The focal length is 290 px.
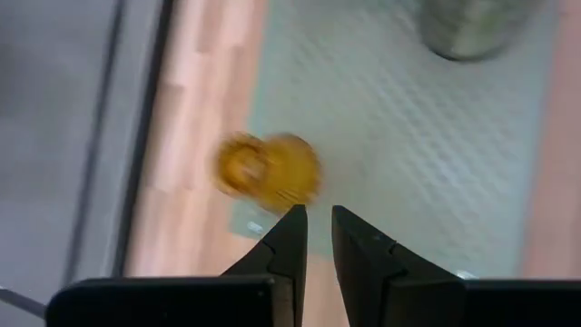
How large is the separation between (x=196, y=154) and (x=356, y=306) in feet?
1.471

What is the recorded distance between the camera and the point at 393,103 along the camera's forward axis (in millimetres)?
277

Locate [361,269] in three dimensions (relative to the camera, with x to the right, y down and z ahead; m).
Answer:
(0.017, 0.025, 0.072)

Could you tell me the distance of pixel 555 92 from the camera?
0.781 feet

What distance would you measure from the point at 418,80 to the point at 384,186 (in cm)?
10.5

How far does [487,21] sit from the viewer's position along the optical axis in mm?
247

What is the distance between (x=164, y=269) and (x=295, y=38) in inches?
15.78

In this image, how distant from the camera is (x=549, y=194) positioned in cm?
23.1

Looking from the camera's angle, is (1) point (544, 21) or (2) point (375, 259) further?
(1) point (544, 21)

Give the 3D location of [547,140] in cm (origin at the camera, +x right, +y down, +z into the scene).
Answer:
(20.7, -2.1, 23.6)

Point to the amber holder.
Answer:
[268, 170]

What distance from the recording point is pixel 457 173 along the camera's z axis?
0.249 m

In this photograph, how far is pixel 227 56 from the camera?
0.491 meters

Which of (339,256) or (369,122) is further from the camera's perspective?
(369,122)

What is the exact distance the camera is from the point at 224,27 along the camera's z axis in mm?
501

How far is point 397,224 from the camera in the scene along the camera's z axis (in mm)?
258

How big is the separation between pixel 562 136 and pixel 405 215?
13.9 cm
